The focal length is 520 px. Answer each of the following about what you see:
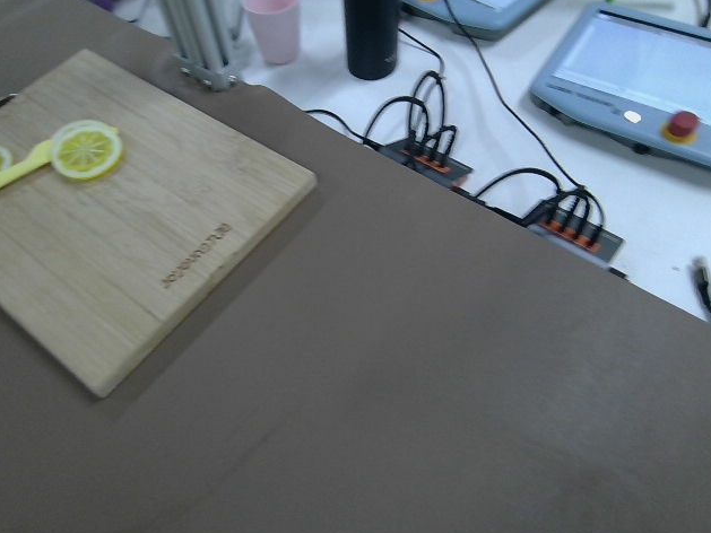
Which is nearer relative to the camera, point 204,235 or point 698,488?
point 698,488

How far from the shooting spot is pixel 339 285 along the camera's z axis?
40.8cm

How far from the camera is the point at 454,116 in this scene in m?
0.64

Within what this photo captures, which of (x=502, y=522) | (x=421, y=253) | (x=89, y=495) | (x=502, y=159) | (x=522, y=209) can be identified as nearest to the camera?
(x=502, y=522)

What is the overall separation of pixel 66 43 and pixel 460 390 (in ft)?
1.92

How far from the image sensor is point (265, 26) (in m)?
0.66

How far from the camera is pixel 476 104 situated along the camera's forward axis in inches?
25.54

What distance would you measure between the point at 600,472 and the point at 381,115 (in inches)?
18.17

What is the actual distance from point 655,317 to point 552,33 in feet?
1.63

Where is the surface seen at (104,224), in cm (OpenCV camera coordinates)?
(-20.8, -3.5, 43.4)

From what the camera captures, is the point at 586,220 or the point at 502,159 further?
the point at 502,159

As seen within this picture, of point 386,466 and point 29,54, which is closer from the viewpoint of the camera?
point 386,466

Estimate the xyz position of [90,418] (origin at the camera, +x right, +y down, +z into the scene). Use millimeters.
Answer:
(-184, 106, 364)

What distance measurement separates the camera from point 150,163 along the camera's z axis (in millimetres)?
468

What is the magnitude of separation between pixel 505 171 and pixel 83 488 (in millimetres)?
489

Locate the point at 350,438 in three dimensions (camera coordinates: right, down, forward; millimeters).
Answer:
(-3, 114, 345)

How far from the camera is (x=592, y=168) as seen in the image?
0.57 metres

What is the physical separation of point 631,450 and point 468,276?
0.16 meters

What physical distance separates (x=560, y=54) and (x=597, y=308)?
40.6 cm

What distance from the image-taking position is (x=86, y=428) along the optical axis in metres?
0.36

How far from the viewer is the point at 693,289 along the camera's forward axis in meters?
0.49

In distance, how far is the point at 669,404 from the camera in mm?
344

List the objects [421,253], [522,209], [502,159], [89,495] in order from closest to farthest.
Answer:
[89,495] < [421,253] < [522,209] < [502,159]
